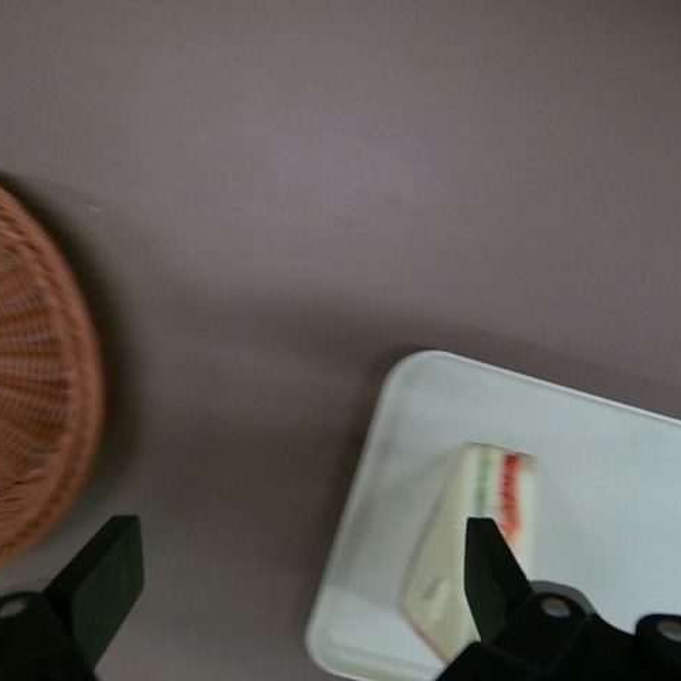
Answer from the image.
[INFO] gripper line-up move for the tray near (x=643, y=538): 23.2 centimetres right; 12.8 centimetres down
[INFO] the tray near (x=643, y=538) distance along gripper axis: 22.3 centimetres
